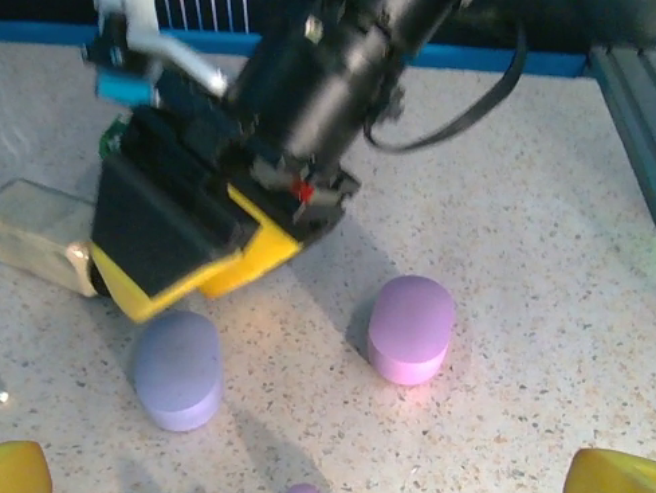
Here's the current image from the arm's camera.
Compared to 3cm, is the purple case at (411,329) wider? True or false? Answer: True.
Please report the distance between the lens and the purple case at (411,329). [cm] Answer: Approximately 25.7cm.
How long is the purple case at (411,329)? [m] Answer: Approximately 0.058m.
